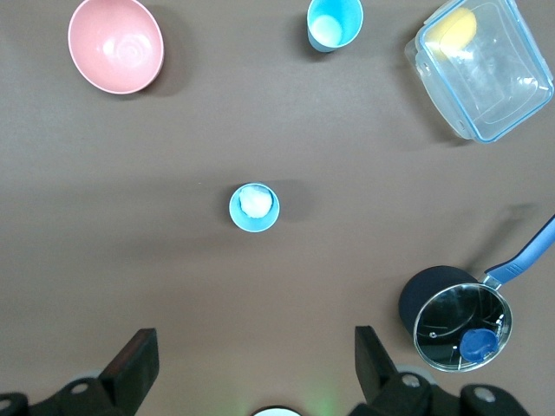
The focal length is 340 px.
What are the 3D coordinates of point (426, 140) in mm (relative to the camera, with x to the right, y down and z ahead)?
(250, -117, 570)

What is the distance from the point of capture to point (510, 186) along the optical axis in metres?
0.592

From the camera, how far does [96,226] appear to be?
59.5 cm

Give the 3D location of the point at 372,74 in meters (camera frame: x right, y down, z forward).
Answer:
(0.151, -0.220, 0.543)

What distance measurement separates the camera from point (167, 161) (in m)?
0.570

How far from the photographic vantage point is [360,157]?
0.575 m

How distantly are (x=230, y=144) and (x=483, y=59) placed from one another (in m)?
0.410

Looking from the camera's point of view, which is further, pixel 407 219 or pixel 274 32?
pixel 407 219

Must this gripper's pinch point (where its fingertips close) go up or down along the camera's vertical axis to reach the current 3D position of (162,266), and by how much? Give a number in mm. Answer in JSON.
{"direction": "down", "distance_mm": 45}

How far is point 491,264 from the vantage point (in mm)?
627

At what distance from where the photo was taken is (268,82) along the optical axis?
0.543 metres

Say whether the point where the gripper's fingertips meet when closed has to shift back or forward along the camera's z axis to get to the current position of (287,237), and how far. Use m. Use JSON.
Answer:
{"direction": "forward", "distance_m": 0.444}

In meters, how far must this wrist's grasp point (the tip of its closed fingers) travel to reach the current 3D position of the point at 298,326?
0.517

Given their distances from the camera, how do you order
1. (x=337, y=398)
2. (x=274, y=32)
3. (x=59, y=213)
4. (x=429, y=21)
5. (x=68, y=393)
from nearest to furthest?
(x=68, y=393) → (x=429, y=21) → (x=274, y=32) → (x=59, y=213) → (x=337, y=398)

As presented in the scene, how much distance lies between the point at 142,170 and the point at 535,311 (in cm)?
78.6

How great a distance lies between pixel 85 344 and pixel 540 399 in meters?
0.939

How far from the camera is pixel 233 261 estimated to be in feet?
2.022

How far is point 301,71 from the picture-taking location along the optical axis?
540 millimetres

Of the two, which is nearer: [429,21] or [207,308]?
[429,21]

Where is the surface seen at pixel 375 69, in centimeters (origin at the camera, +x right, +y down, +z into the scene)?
(15.5, -22.7, 54.1)

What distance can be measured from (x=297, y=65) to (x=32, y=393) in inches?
32.06

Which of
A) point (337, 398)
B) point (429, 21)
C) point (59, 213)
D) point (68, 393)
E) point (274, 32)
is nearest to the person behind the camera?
point (68, 393)

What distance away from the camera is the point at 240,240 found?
0.607 m

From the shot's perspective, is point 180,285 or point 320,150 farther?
point 180,285

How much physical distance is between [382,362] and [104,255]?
60.7 cm

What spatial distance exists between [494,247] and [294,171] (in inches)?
15.79

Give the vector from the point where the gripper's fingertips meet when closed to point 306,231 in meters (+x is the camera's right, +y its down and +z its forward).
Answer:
(0.059, -0.019, 0.442)
